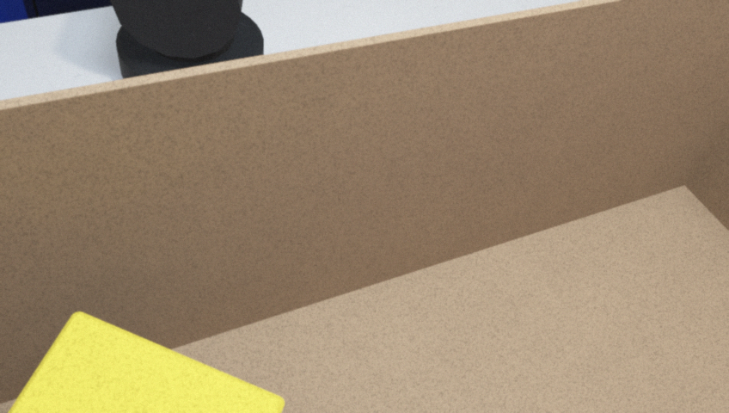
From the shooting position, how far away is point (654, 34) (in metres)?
0.407

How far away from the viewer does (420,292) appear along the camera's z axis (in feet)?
1.608

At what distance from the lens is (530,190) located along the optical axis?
486 mm

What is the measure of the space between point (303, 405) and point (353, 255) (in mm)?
101

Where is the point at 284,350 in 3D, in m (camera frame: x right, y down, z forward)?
(-0.053, 0.095, 0.447)

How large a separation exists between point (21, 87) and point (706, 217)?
23.52 inches

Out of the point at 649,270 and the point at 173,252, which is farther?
the point at 649,270

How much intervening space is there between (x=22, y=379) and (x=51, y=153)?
0.584ft

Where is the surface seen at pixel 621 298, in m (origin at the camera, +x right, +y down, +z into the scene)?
(0.194, 0.070, 0.509)

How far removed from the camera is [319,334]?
45.8 cm

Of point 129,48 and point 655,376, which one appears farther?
point 129,48

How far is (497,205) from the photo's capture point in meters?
0.481

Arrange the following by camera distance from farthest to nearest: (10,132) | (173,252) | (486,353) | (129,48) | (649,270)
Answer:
(129,48) > (649,270) > (486,353) > (173,252) > (10,132)

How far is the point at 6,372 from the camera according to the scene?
38.1cm

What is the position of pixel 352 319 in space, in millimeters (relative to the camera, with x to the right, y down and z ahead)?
(-8, 78, 468)

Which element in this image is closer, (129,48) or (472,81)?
(472,81)

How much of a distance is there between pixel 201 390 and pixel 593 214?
15.08 inches

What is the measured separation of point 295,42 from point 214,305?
1.101ft

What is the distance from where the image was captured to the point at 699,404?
459mm

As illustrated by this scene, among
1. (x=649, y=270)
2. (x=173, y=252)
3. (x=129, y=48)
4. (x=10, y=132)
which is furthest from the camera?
(x=129, y=48)

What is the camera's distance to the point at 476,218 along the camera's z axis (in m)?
0.483

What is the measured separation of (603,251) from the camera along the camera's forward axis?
1.765 feet

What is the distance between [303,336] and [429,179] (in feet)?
0.450
